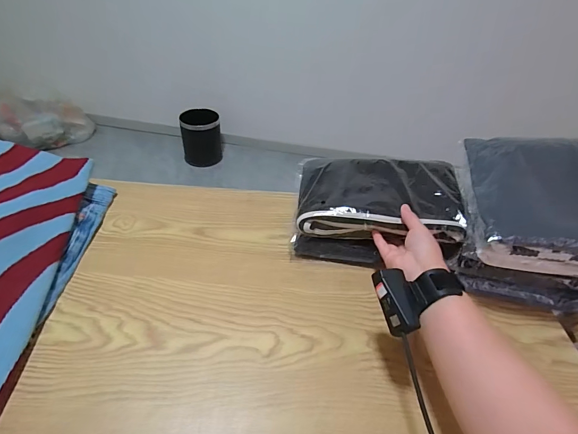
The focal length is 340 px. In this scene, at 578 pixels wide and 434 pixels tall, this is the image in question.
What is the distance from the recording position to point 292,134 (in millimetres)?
2224

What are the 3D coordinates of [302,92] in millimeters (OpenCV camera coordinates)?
(85, -778, 2115)

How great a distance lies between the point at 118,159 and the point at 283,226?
66.67 inches

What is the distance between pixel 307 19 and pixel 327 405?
2030 mm

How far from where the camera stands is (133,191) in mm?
679

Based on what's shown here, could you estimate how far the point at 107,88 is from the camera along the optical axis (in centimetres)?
213.8

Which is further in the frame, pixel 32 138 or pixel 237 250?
pixel 32 138

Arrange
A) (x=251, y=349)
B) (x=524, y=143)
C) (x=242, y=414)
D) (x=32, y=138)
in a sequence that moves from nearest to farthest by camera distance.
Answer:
(x=242, y=414)
(x=251, y=349)
(x=524, y=143)
(x=32, y=138)

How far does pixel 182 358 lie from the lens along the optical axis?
0.423 metres

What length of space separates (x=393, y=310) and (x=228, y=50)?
208.2cm

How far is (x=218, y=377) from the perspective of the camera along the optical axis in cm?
40.9

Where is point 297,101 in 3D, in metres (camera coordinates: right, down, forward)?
(0.052, -0.726, 2.118)

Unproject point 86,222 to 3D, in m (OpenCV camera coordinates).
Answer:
(-0.334, 0.009, 0.557)

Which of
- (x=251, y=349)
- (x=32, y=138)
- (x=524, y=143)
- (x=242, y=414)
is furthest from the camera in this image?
(x=32, y=138)

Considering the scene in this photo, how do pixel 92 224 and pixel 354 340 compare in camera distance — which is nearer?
pixel 354 340

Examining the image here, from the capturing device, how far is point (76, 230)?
534 millimetres

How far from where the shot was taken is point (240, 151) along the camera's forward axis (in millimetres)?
2173

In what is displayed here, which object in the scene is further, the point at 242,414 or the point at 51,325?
the point at 51,325

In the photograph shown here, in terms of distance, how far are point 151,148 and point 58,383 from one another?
1899 millimetres

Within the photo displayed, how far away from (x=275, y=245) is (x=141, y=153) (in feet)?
5.792

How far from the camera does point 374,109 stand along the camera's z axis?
6.796 ft

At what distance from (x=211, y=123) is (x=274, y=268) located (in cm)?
160.0

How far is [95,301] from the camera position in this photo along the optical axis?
0.472m
